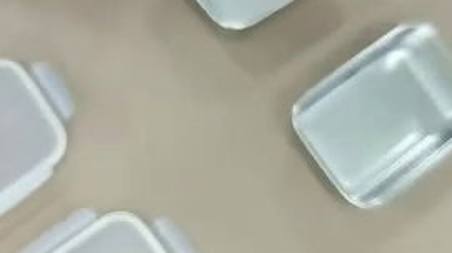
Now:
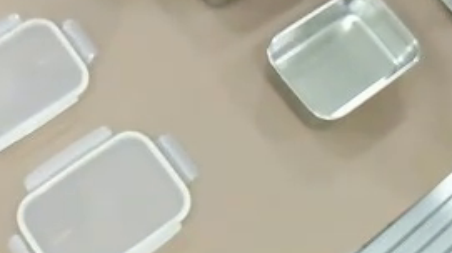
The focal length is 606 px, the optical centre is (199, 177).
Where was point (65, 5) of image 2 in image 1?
[38, 36]
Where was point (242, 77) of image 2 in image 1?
[259, 138]
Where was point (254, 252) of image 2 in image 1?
out of view
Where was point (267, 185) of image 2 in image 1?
out of view
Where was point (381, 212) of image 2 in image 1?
out of view
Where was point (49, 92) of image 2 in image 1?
[18, 161]
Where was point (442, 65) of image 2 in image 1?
out of view
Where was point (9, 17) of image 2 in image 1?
out of view
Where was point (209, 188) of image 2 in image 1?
out of view
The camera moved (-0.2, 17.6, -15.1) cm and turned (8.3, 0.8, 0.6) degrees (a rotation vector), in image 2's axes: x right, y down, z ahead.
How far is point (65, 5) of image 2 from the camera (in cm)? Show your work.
Same point in image 1: (38, 36)
Lens distortion: too large to triangulate
Depth by eye ~ 77.3 cm
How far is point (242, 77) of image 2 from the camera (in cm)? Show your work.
Same point in image 1: (259, 138)
Lens distortion: small
Without the rotation = (259, 138) rotated by (-8.3, -0.8, -0.6) degrees = (251, 225)
Parallax in y = 225 - 77 = 148 px
Pixels from centre = 225 - 177 = 48 px
Depth = (focal length * move down - pixels from centre * move ahead) / parallax = (606 * 17.6 - 48 * (-15.1)) / 148 = (10665.6 - (-724.8)) / 148 = 11390.4 / 148 = 77.0 cm
